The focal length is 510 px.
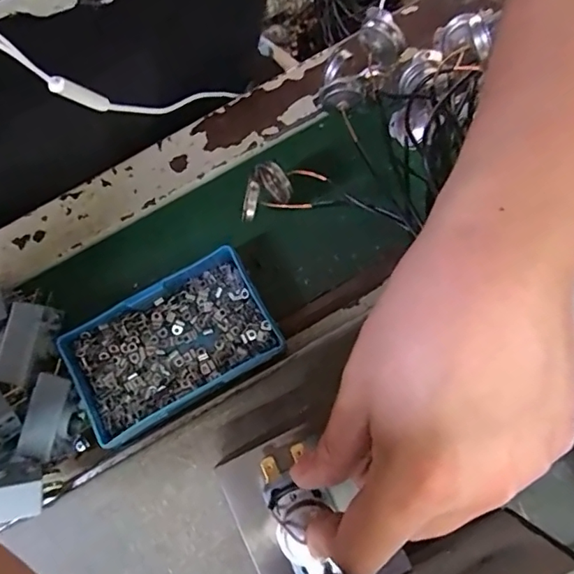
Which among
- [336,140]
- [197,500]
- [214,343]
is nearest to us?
[197,500]

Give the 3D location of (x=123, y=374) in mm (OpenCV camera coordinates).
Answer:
(-96, 52, 298)

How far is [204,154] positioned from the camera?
326 millimetres

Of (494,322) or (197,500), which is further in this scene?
(197,500)

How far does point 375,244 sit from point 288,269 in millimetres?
57

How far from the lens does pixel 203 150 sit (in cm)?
32.7

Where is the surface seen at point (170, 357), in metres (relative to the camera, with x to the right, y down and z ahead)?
(-0.070, 0.043, 0.305)

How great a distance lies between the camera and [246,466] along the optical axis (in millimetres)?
244

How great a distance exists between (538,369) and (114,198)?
0.27m

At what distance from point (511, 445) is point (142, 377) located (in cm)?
21.1

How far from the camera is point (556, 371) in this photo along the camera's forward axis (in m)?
0.16

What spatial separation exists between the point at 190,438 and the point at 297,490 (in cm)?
7.5

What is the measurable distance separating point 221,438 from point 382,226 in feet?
0.52

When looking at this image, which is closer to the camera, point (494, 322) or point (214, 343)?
point (494, 322)

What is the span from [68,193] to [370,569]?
11.01 inches

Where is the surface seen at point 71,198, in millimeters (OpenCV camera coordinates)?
(-139, -57, 326)

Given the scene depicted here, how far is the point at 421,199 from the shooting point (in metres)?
0.28

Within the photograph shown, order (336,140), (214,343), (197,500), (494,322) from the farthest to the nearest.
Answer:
(336,140)
(214,343)
(197,500)
(494,322)

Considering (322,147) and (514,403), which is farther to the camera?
(322,147)

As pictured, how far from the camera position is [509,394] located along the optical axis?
0.512 ft

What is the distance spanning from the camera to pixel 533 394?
159 mm

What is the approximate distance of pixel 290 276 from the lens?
0.31 m

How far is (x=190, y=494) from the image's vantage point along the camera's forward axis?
10.50 inches
